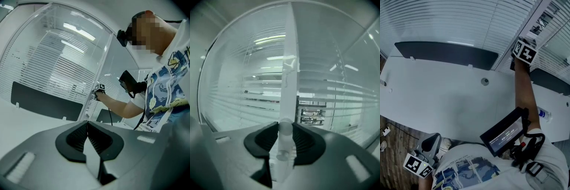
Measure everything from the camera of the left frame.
Which is at a greater distance from the camera, the spot at (108, 99) or the spot at (119, 111)? the spot at (108, 99)
Which is at a greater distance from the camera, the blinds near (54, 70) or the spot at (75, 93)? the spot at (75, 93)
Which is at a greater distance from the camera, the spot at (126, 61) or the spot at (88, 72)? the spot at (126, 61)
Which is at a greater distance from the camera, the spot at (66, 69) or the spot at (97, 102)? the spot at (97, 102)
what's the real distance the spot at (119, 111) to the blinds near (54, 70)
I need it in centimetres. roughly 64.4 centimeters
What is the direct line distance between the spot at (66, 69) and the spot at (88, 72)? I need it in centimetres. roughly 25.2 centimeters
distance from the spot at (126, 61) to the spot at (97, 102)? I need it in centimetres. roughly 102.1 centimeters
